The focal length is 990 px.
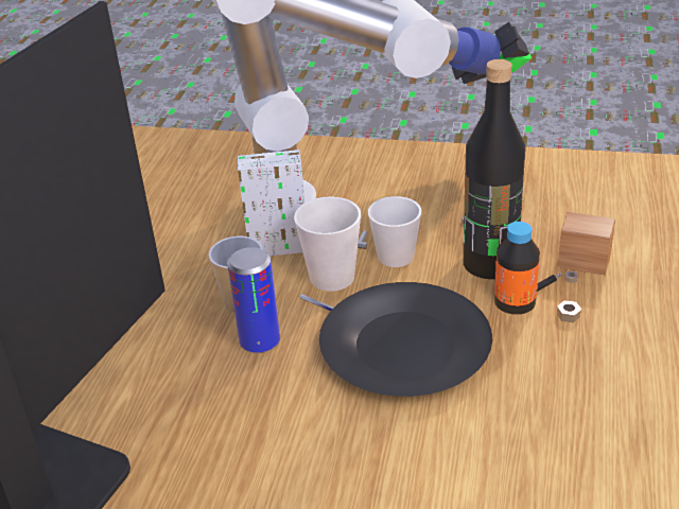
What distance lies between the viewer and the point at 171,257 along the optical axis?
1433 millimetres

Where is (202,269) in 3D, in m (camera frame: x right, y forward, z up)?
(-0.195, 1.404, -0.022)

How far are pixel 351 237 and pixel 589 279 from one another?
12.94 inches

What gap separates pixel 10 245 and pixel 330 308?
474 mm

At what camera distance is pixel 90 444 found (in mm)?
1130

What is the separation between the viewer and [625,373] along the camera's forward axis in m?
1.191

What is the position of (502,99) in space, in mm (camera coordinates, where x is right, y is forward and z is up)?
(199, 1214, 190)

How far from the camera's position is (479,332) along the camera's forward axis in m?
1.244

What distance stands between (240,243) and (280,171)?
0.113m

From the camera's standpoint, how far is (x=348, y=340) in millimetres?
1254

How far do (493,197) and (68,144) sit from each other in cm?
54.5

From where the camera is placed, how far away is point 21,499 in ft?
3.352

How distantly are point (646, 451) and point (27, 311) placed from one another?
68.1 centimetres

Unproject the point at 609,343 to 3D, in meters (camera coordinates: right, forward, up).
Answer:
(0.336, 1.236, -0.110)

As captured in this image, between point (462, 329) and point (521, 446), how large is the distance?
199mm

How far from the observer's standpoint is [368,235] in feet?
4.753

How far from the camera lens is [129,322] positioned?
1.185m

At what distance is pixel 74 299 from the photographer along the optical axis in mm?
1075
